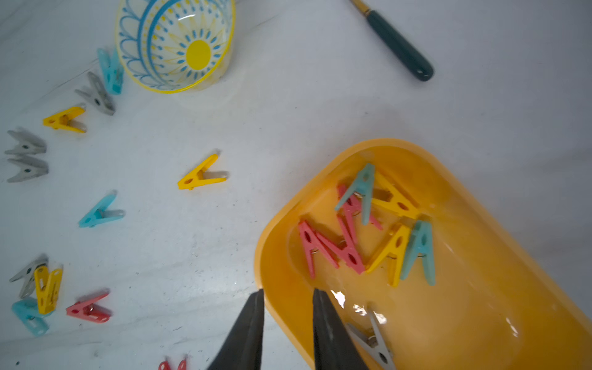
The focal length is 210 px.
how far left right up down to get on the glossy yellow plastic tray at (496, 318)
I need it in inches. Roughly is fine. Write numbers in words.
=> Eight inches right, four inches down
